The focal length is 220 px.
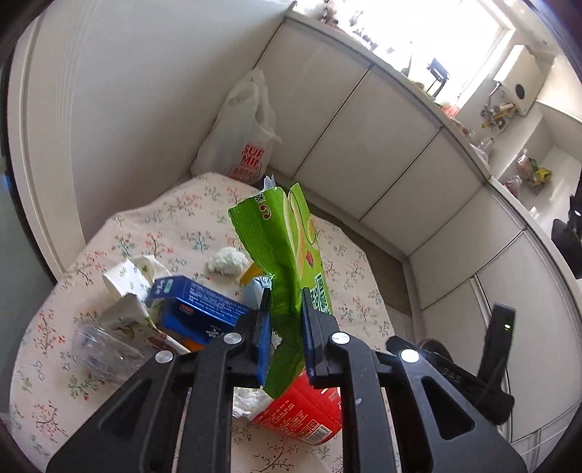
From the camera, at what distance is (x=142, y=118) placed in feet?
1.209

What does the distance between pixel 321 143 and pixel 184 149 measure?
563 millimetres

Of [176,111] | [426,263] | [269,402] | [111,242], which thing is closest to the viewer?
[269,402]

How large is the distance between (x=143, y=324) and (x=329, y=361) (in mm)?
194

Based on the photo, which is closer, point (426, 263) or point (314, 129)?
point (314, 129)

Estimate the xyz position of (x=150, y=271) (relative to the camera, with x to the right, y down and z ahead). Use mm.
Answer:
(-176, 40, 249)

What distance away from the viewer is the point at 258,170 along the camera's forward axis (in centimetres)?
88.1

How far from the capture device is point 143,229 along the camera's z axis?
1.011ft

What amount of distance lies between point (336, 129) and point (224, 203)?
656mm

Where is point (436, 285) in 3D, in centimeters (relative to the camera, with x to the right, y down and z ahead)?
(72.1, 21.7, 89.1)

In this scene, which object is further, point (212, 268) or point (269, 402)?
point (212, 268)

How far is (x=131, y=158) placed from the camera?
1.376 feet

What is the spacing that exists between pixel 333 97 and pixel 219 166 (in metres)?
0.533

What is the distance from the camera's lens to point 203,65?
1.429ft

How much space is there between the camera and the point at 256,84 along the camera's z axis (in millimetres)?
657

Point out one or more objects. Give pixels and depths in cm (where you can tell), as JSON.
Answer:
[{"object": "green snack bag", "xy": [284, 247], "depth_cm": 9.9}, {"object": "crumpled tissue", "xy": [227, 260], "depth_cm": 33.2}, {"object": "blue box", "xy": [196, 302], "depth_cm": 22.3}, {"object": "clear plastic cup", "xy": [98, 349]}]

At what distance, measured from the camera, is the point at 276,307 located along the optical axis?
102 millimetres

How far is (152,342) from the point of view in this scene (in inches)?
7.68
